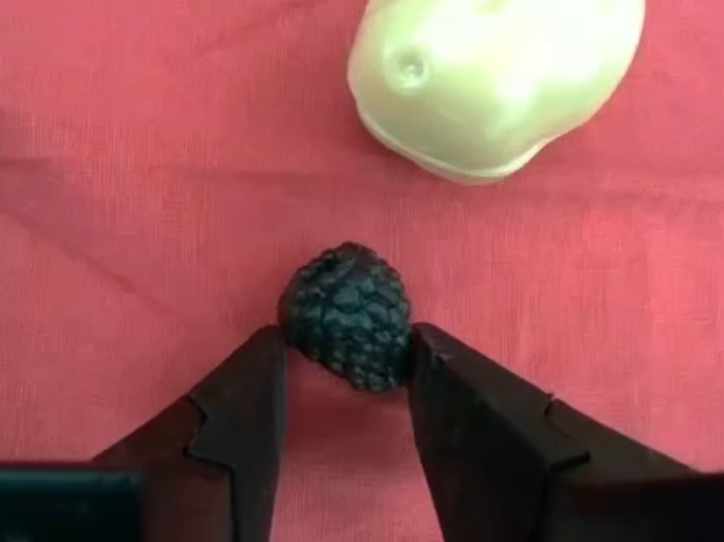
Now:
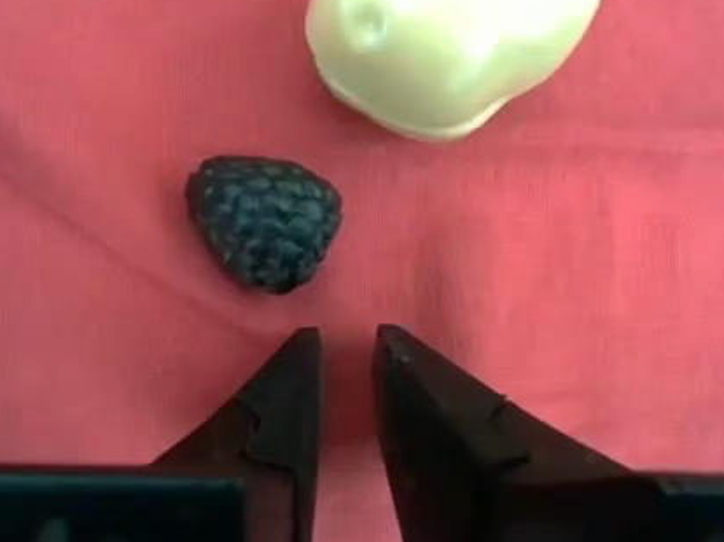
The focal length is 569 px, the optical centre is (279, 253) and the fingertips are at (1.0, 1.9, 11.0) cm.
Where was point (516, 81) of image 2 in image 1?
[557, 124]
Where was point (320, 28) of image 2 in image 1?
[362, 75]
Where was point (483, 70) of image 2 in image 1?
[523, 116]
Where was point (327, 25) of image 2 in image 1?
[369, 71]
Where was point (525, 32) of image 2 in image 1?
[564, 78]
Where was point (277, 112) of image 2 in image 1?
[318, 154]
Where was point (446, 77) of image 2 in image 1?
[486, 124]
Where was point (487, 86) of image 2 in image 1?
[527, 130]
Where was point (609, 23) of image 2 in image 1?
[647, 68]
